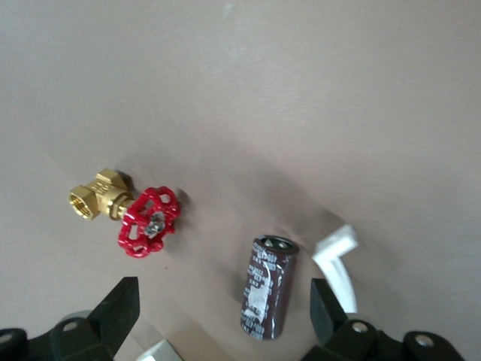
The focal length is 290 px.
**Question:** Reading the picture downward from its upper edge, which comes last, the dark brown cylindrical capacitor or the red handwheel?
**Answer:** the dark brown cylindrical capacitor

**Question:** If you flipped this picture across its horizontal axis, on which side of the dark brown cylindrical capacitor would the red handwheel be: right or left?
**Answer:** left

**Question:** To line the red handwheel up horizontally with the dark brown cylindrical capacitor in the image, which way should it slide, right or left?
**Answer:** right

**Question:** If a horizontal line sweeps down the photo from its top edge, which would it touch first, the red handwheel or the dark brown cylindrical capacitor?
**Answer:** the red handwheel

